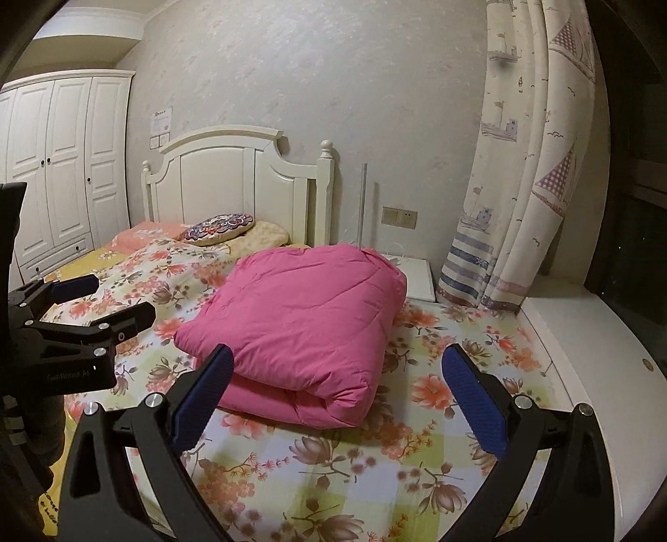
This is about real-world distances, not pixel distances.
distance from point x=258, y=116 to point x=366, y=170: 70.5 centimeters.
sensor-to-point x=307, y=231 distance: 137.8 centimeters.
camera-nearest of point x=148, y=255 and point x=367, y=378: Point x=367, y=378.
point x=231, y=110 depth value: 123.0 centimeters.
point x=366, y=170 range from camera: 119.5 centimeters.
